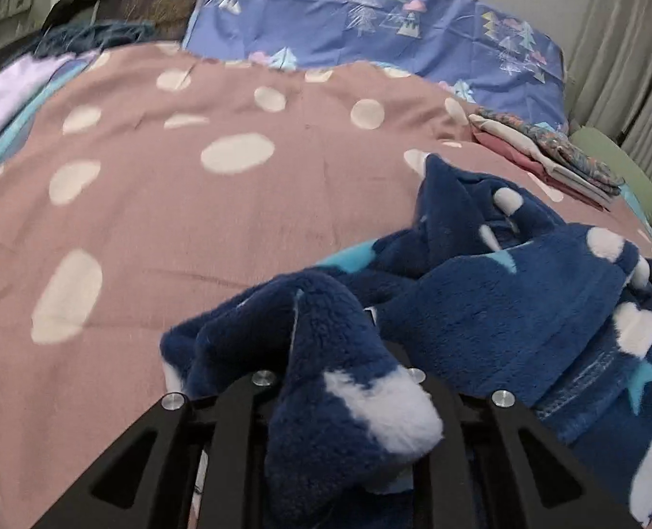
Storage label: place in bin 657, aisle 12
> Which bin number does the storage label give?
Bin 657
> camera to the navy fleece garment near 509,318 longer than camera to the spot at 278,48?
No
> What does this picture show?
A black gripper holds a fluffy navy garment with white and light blue patches over a bed, with folded clothes near the far edge.
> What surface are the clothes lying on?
A bed
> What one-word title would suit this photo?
Laundry
